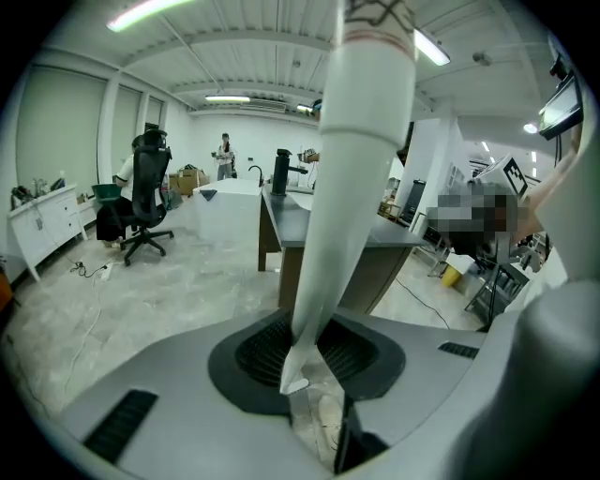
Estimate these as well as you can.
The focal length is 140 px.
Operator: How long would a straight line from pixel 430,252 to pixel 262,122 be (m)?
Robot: 5.63 m
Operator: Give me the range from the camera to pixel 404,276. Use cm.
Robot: 153 cm
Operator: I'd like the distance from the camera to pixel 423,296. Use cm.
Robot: 122 cm
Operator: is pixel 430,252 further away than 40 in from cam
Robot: Yep
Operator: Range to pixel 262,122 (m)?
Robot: 3.76 m
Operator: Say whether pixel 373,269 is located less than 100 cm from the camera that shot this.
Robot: Yep
